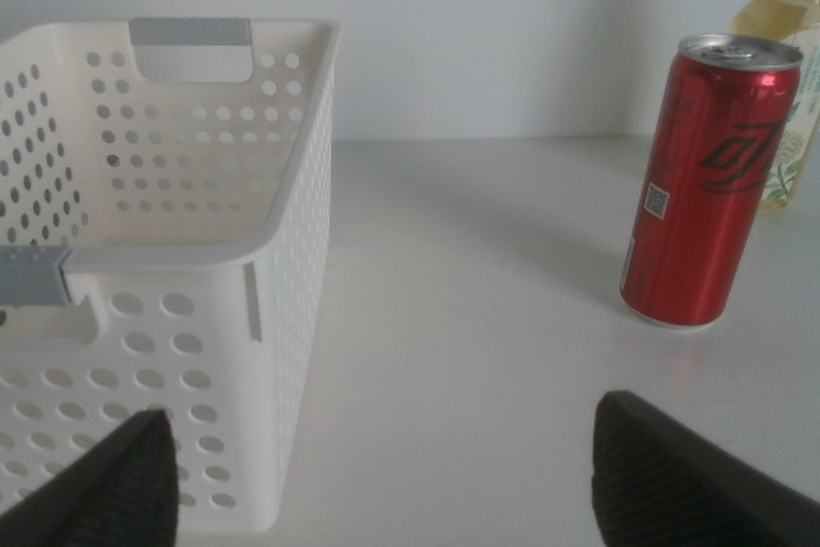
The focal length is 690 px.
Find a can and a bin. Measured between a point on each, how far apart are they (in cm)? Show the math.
Can: pixel (703, 183), depth ~ 32.9 cm
Bin: pixel (113, 274), depth ~ 18.5 cm
Difference across the image ~ 23.2 cm
Depth difference = 32.9 - 18.5 = 14.4 cm
Total distance = sqrt(difference across the image**2 + depth difference**2) = sqrt(23.2**2 + 14.4**2) = 27.3 cm
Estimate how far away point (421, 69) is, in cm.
57.8
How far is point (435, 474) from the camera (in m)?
0.298
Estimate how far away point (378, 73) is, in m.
0.579
